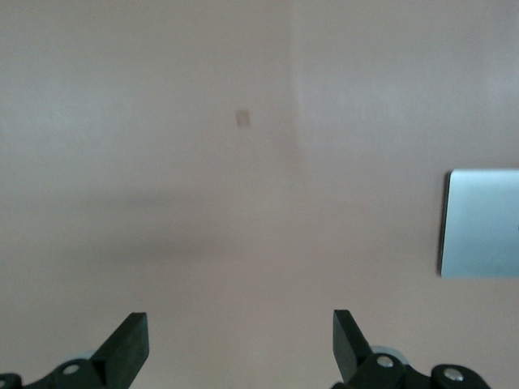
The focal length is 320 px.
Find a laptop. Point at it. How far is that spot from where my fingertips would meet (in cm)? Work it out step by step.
Where the fingertips would meet: pixel (242, 316), depth ≈ 16.4 cm
Laptop: pixel (480, 237), depth ≈ 60.2 cm
Forward = object depth - fingertip depth = 60.2 - 16.4 = 43.8 cm
Right of the fingertips ≈ 43.2 cm
Down from the fingertips ≈ 1.3 cm
Total distance = √(forward² + right² + down²) = √(43.8² + 43.2² + 1.3²) = 61.5 cm
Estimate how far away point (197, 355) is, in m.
0.650
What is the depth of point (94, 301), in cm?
62.8
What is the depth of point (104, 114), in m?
0.561
